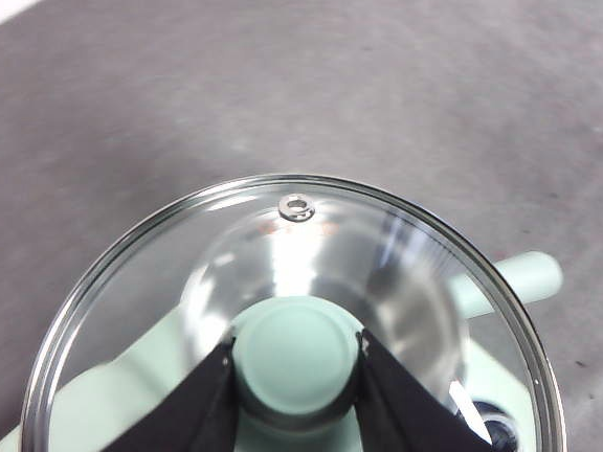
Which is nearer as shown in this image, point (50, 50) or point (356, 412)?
point (356, 412)

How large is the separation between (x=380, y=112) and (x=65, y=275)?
335 millimetres

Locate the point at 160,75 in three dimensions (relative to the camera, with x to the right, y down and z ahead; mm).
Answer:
(-144, -153, 488)

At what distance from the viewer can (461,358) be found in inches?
5.90

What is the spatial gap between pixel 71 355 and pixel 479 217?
39.4cm

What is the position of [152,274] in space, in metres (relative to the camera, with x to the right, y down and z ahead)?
(-0.051, 0.017, 0.160)

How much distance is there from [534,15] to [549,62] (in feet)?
0.23

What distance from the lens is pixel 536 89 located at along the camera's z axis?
0.52 m

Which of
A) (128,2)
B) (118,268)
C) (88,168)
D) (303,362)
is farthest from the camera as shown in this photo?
(128,2)

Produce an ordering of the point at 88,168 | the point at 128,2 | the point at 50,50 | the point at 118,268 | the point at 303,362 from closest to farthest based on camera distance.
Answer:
the point at 303,362, the point at 118,268, the point at 88,168, the point at 50,50, the point at 128,2

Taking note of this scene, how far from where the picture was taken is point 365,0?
554mm

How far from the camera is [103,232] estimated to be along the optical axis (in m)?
0.42

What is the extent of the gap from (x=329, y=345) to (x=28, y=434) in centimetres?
9.3

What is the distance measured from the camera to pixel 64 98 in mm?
468

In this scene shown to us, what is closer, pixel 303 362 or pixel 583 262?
pixel 303 362

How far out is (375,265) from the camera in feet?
0.55

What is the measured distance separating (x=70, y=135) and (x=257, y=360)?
42.1 centimetres

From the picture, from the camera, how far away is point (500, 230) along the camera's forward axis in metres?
0.45

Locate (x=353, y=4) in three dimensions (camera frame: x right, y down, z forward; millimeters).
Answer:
(59, -253, 550)

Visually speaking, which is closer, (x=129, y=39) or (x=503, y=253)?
(x=503, y=253)

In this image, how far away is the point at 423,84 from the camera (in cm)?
51.2

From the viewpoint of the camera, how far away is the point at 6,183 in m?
0.43
